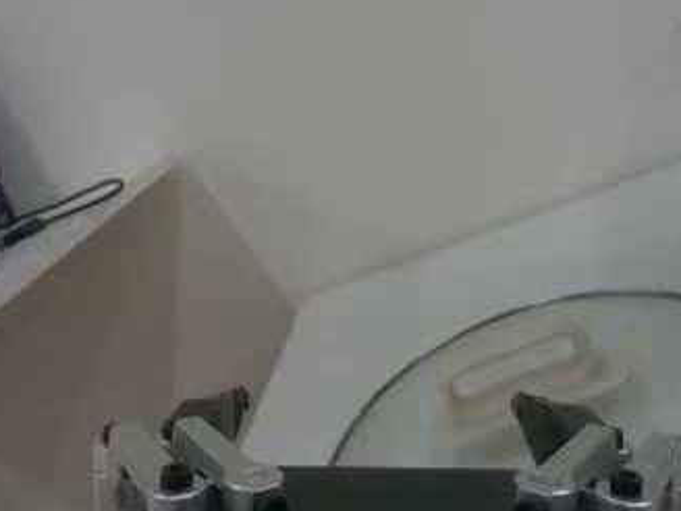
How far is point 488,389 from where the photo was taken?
370 millimetres

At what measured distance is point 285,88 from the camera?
2.192 ft

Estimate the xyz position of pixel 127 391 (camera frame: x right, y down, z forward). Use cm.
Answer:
(-25.7, 16.4, 83.5)

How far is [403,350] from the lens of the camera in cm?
54.5

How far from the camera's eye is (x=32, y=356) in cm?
84.1

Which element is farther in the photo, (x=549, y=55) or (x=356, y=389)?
(x=549, y=55)

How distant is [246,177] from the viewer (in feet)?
2.335

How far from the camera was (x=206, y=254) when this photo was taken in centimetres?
75.4

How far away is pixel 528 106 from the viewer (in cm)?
63.1

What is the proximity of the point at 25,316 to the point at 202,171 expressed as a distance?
29.5cm

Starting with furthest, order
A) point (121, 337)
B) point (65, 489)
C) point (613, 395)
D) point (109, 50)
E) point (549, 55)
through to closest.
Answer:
point (65, 489) → point (121, 337) → point (109, 50) → point (549, 55) → point (613, 395)

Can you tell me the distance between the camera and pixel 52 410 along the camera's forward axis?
34.08 inches

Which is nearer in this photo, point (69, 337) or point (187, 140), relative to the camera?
point (187, 140)

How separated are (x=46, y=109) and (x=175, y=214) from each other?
0.173 m

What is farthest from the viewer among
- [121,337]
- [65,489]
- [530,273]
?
[65,489]

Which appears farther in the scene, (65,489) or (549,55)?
(65,489)

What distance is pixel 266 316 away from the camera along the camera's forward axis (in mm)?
769

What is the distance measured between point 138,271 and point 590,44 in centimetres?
52.4

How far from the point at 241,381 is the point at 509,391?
48.6 cm

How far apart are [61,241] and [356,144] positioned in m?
0.292

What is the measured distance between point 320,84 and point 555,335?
0.381m

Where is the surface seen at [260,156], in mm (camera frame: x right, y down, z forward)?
(-81, -101, 700)

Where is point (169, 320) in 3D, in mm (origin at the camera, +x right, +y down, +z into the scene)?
(-196, 75, 792)
